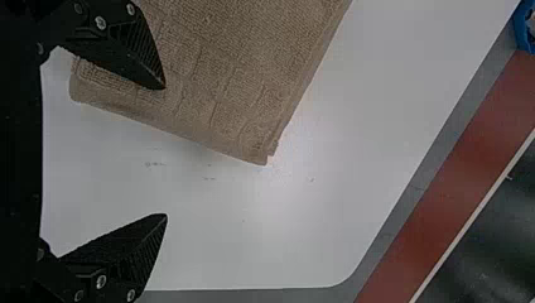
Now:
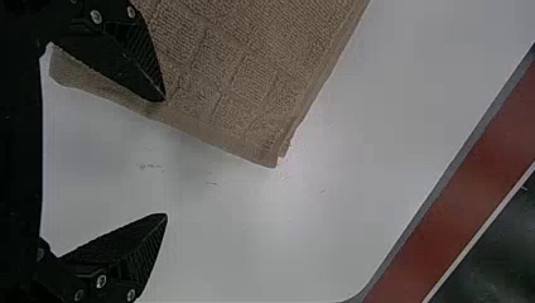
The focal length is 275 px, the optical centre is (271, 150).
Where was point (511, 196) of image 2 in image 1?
[498, 185]
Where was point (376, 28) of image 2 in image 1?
[352, 35]
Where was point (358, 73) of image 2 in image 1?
[338, 76]
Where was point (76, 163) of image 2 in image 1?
[88, 165]
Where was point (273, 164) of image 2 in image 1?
[263, 162]
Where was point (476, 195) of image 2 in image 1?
[464, 185]
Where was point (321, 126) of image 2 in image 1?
[306, 125]
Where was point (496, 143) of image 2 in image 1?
[481, 134]
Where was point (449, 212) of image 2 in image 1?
[439, 203]
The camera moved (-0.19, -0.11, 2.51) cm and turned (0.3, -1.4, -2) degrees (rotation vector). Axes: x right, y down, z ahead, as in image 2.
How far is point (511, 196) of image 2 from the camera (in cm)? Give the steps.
Match in image 1: (498, 185)
Lens distortion: small
Without the rotation = (498, 185) rotated by (-0.3, 1.4, 2) degrees = (508, 195)
Parallax in x = 508 - 511 = -3 px, too small to triangulate
Depth ≈ 218.0 cm
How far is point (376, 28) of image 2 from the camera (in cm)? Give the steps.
Match in image 1: (352, 35)
Lens distortion: small
Without the rotation = (352, 35) rotated by (-0.3, 1.4, 2) degrees = (363, 39)
Parallax in x = 363 - 376 = -13 px
Pixels from centre = 363 - 271 = 92 px
Depth = (focal length · move right - pixels from centre · move ahead) / parallax = (275 · (-0.19) - 92 · 2.51) / (-13) = (-52.25 - 230.92) / (-13) = -283.17 / (-13) = 21.8 cm
